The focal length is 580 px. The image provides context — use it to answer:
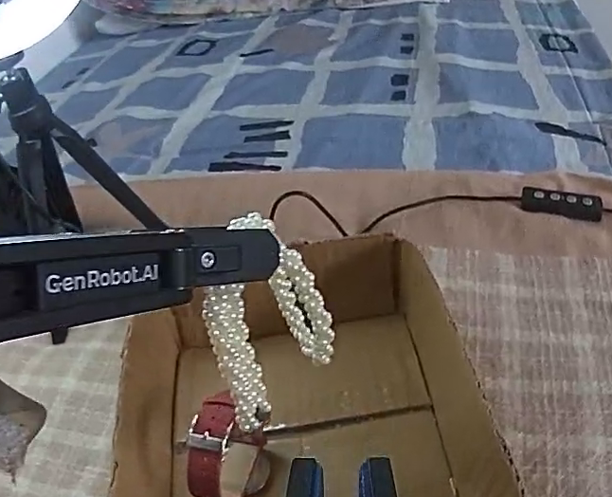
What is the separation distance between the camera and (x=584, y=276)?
15.01 inches

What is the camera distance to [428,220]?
1.500ft

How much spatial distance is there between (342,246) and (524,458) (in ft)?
0.540

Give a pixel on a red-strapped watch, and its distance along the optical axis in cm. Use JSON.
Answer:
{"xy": [223, 454], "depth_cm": 26.1}

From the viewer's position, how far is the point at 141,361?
1.048 feet

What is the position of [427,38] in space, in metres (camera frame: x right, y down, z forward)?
(0.178, -0.321, 0.830)

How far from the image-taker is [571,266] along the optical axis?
389 mm

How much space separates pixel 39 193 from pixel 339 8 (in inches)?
30.62

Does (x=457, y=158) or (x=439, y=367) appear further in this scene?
(x=457, y=158)

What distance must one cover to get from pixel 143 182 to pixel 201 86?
28.1 cm

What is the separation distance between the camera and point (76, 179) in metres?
0.630

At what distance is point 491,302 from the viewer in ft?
1.242

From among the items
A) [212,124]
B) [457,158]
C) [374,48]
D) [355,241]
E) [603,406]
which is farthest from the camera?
[374,48]

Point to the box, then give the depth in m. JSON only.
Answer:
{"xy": [437, 377], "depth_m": 0.311}

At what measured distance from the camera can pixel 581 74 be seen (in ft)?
2.327

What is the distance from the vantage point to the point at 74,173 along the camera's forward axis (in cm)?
64.3

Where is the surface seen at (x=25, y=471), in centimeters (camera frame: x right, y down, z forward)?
(-18.4, 13.7, 32.5)

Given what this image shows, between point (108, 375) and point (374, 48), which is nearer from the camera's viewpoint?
point (108, 375)

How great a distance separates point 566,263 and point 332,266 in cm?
17.4

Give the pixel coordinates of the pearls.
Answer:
(246, 350)
